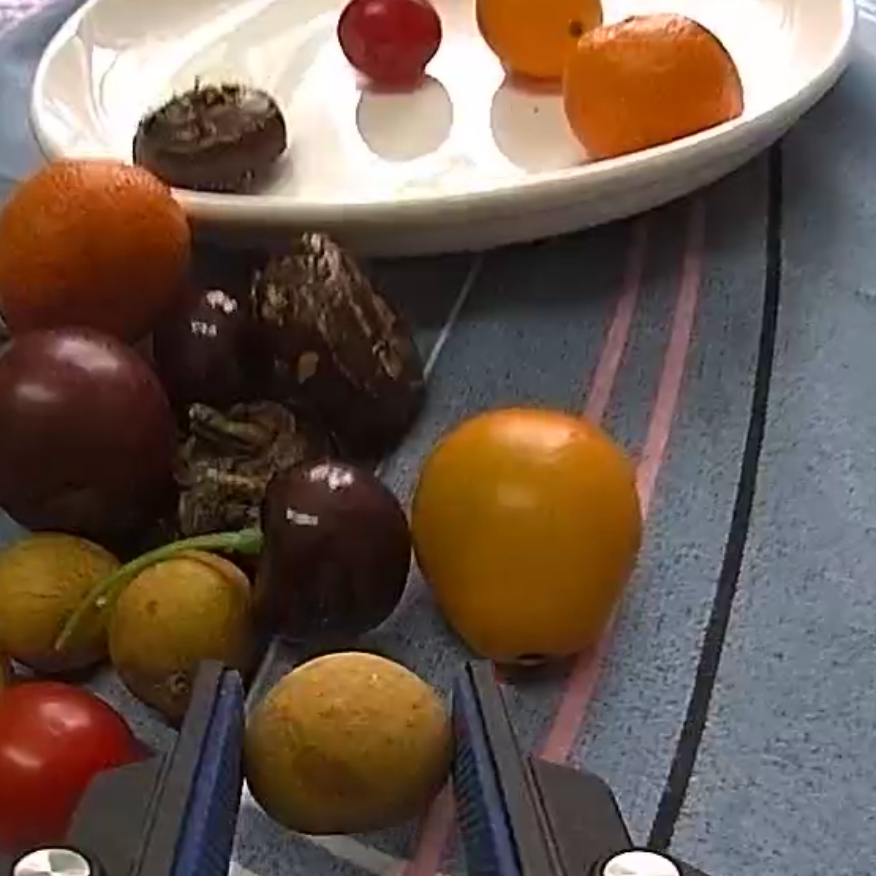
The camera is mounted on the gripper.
> Find the true width of the yellow-orange fruit at [527, 533]. Use centimetres. Number only.
3.6
> The small tan fruit at [345, 742] vs the purple plum at [71, 430], which is nearer the lens?
small tan fruit
> What is the direct line distance between the purple plum at [71, 430] and the red tomato at [37, 762], in centimetres? Number only.
5.7
